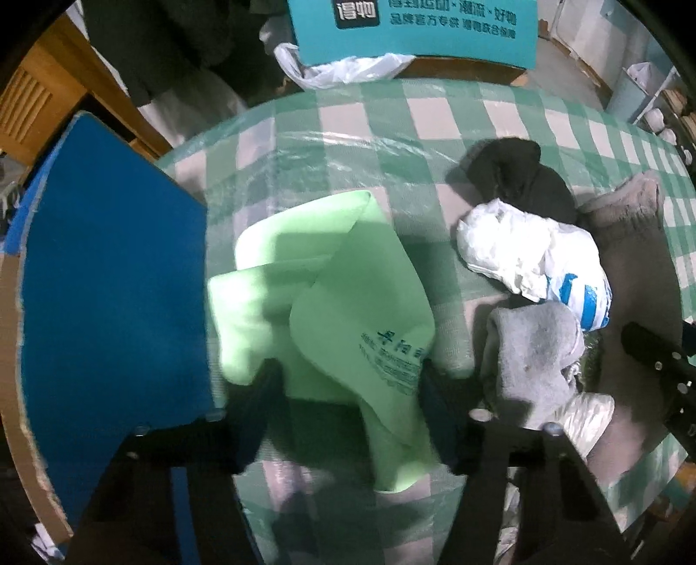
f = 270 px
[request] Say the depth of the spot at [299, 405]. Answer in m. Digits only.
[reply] 0.117
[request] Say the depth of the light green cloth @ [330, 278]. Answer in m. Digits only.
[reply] 0.112
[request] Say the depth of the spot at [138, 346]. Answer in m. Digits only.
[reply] 0.084
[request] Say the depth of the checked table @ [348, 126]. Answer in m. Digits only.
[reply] 0.144
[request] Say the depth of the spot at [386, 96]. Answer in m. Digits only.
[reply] 0.144
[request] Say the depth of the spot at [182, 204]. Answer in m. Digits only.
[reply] 0.129
